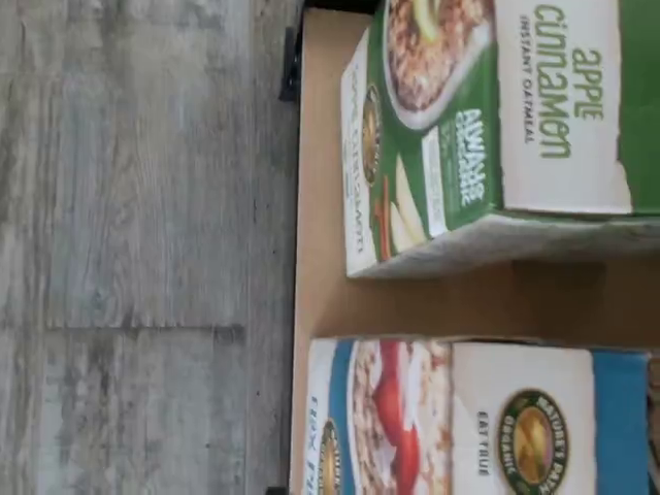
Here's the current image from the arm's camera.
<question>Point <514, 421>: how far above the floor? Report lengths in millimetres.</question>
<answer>It's 282 mm up.</answer>
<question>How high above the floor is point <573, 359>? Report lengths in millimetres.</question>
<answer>Its height is 280 mm.</answer>
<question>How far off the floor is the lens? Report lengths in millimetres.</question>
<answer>It's 446 mm up.</answer>
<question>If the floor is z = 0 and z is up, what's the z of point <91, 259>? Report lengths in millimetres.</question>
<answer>It's 0 mm up.</answer>
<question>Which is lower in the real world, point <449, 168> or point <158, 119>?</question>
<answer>It's point <158, 119>.</answer>
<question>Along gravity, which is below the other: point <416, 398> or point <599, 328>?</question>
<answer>It's point <599, 328>.</answer>
